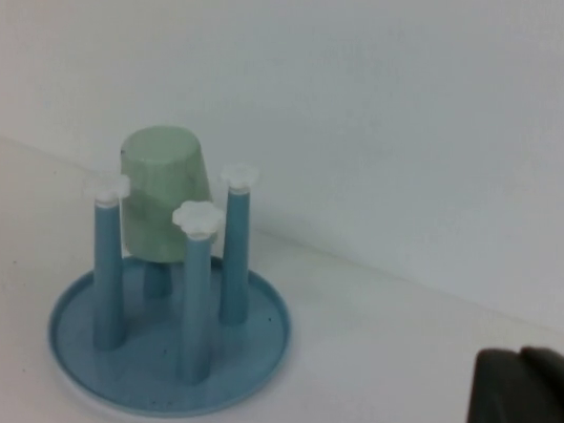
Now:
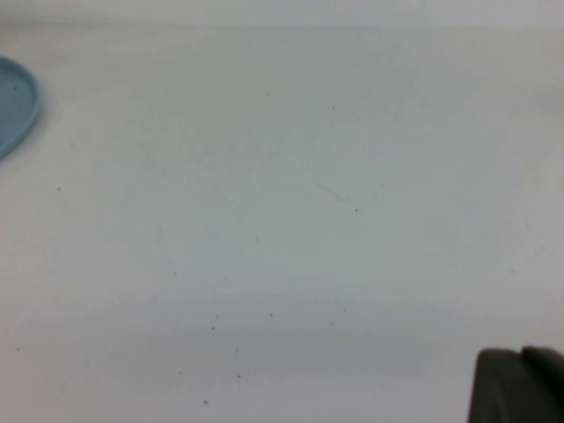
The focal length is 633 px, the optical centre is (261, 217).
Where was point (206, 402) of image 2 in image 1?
out of view
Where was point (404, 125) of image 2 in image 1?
out of view
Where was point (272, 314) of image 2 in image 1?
out of view
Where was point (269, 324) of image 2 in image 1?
out of view
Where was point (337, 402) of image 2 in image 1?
out of view
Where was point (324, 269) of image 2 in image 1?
out of view
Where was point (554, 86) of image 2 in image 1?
out of view
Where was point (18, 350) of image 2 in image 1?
out of view
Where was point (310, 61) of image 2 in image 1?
hidden
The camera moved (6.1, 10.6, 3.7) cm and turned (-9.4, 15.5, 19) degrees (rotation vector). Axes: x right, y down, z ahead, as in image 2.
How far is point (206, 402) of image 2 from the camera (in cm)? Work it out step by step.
Match in image 1: out of view, so can't triangulate
Estimated depth ~ 26.8 cm
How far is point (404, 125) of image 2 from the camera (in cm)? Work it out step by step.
Match in image 1: out of view, so can't triangulate
Estimated depth ~ 41.6 cm
